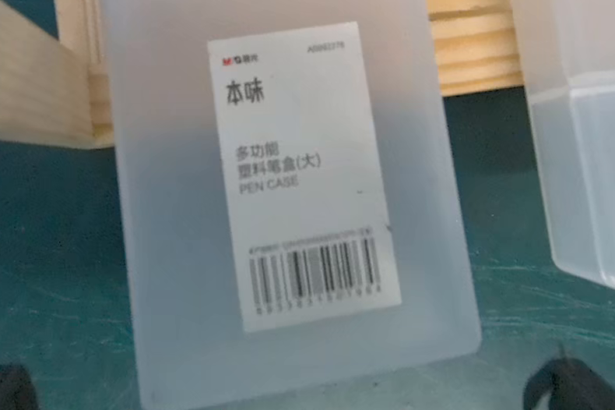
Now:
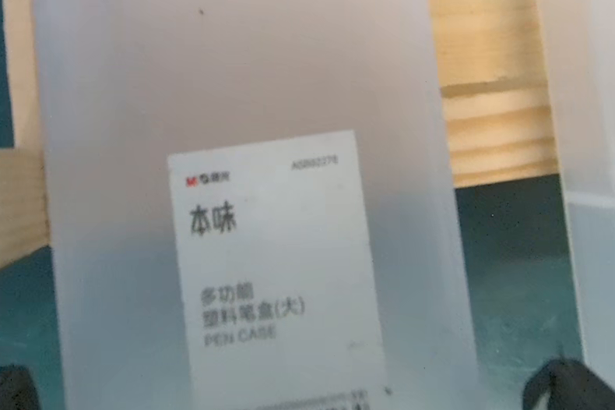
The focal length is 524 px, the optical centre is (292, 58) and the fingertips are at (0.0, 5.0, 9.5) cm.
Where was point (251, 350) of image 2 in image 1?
[278, 196]
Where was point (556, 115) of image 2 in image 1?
[519, 35]
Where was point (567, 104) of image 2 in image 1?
[527, 24]
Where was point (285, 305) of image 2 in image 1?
[305, 160]
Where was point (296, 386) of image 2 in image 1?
[315, 224]
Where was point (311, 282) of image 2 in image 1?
[325, 141]
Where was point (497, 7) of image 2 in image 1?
out of view
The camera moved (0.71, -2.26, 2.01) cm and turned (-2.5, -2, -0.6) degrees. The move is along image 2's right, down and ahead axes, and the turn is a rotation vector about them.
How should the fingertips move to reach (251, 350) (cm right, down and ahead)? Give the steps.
Same point in image 1: (278, 196)
Lens distortion: small
With the camera's turn undone = (278, 196) rotated by (2.5, 2, 0.6) degrees = (295, 172)
Disparity in y = 172 - 350 = -178 px
Pixels from centre = 172 - 58 = 114 px
Depth = (focal length · move down - pixels from centre · move ahead) / disparity = (524 · (-2.26) - 114 · 2.01) / (-178) = (-1184.24 - 229.14) / (-178) = -1413.38 / (-178) = 7.9 cm
Right of the camera ≈ -0.6 cm
Down from the camera ≈ 4.1 cm
From the fingertips = (right, down, depth) - fingertips = (-0.6, 4.1, 7.9) - (0.0, 5.0, 9.5) = (-0.6, -0.9, -1.6) cm
If I closed now, would that point be between the fingertips? maybe
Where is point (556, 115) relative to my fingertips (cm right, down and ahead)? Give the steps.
Same point in image 1: (519, 35)
Lens distortion: small
With the camera's turn undone = (519, 35) rotated by (2.5, 2, 0.6) degrees = (542, 14)
Disparity in y = 14 - 115 = -101 px
Pixels from centre = 14 - 58 = -44 px
Depth = (focal length · move down - pixels from centre · move ahead) / disparity = (524 · (-2.26) - (-44) · 2.01) / (-101) = (-1184.24 - (-88.44)) / (-101) = -1095.8 / (-101) = 10.8 cm
Right of the camera = (x - centre x) · depth / focal length = (556 - 292) · 10.8 / 524 = 5.4 cm
Down from the camera = (y - centre y) · depth / focal length = (115 - 58) · 10.8 / 524 = 1.2 cm
From the fingertips = (right, down, depth) - fingertips = (5.4, 1.2, 10.8) - (0.0, 5.0, 9.5) = (5.4, -3.8, 1.3) cm
If I closed now, would that point be between the fingertips? no
